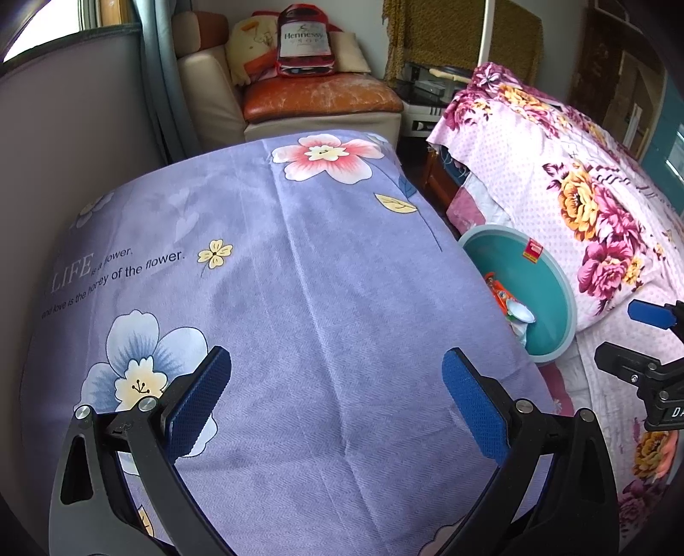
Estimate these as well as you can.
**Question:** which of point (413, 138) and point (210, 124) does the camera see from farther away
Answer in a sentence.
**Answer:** I'd go with point (413, 138).

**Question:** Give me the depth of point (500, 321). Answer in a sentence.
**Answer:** It's about 21.2cm away.

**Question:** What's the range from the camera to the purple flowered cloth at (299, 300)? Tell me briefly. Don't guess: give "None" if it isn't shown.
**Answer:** About 22.5cm.

